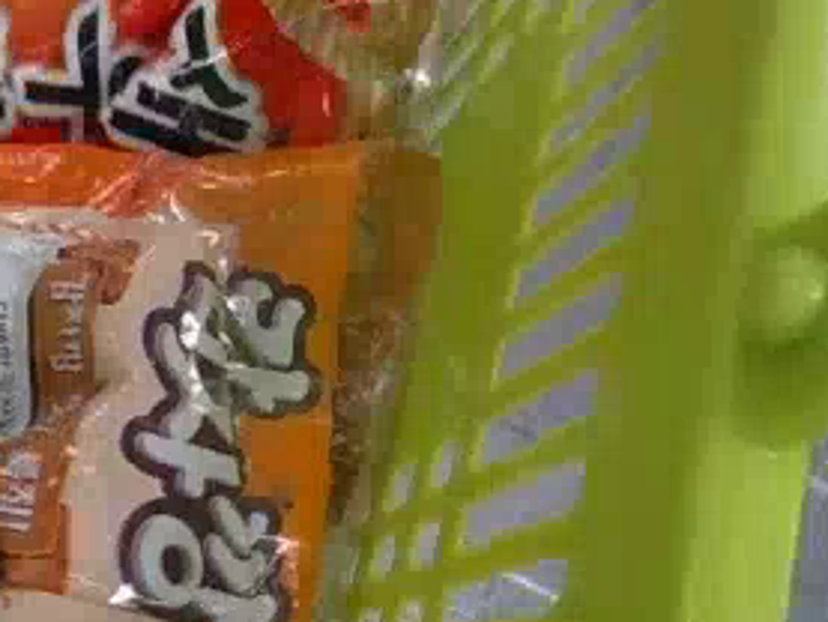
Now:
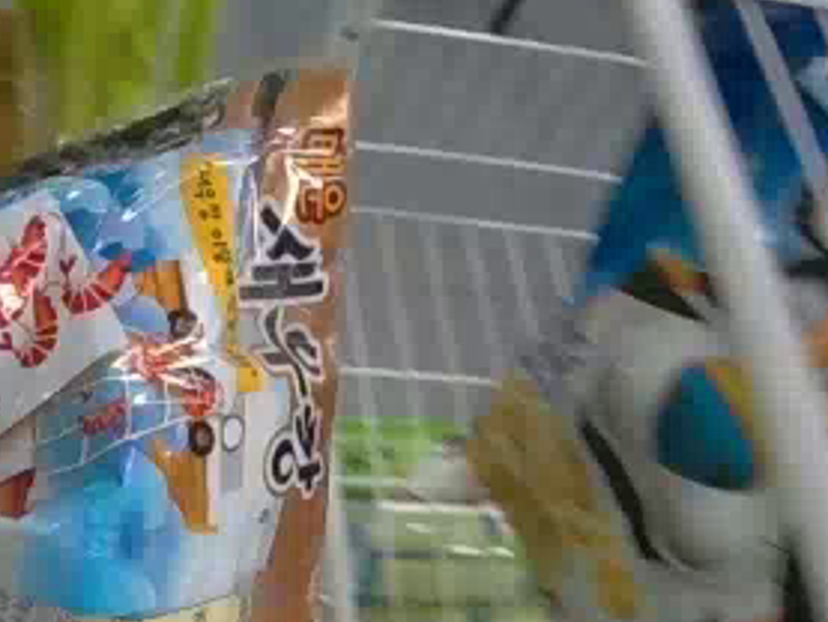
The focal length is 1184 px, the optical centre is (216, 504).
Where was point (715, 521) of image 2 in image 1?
out of view
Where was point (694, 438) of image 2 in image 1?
out of view
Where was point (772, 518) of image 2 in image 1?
out of view
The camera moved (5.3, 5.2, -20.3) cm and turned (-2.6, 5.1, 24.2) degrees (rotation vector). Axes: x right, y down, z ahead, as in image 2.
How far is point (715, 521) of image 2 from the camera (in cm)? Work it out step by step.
In image 1: out of view, so can't triangulate
Depth ≈ 43.5 cm
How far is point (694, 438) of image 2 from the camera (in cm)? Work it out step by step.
In image 1: out of view, so can't triangulate
Depth ≈ 44.4 cm
